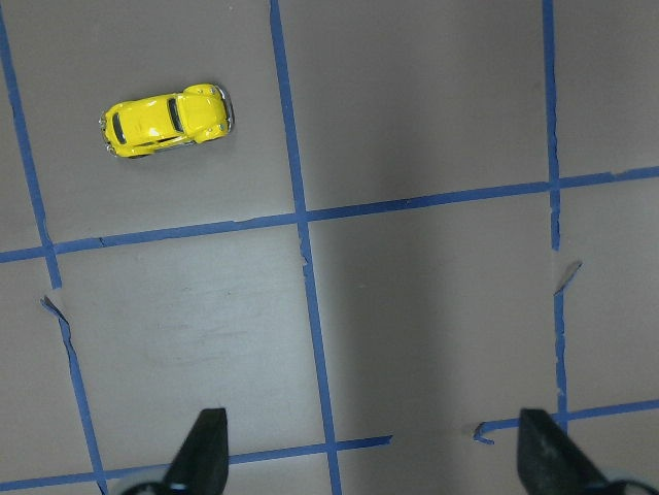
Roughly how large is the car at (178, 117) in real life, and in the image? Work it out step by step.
Physical size ~ 11.4 cm
Opposite edges: (103, 136), (232, 105)
Apparent size = sqrt((232 - 103)**2 + (136 - 105)**2) = 133 px
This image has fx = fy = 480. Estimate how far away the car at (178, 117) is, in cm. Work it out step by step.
Depth = focal length * physical size / apparent size = 480 * 11.4 / 133 = 41.1 cm
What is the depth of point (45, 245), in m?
0.449
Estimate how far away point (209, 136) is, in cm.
41.9
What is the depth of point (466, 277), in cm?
46.5
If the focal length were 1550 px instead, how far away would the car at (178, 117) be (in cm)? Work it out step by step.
Depth = focal length * physical size / apparent size = 1550 * 11.4 / 133 = 132.9 cm
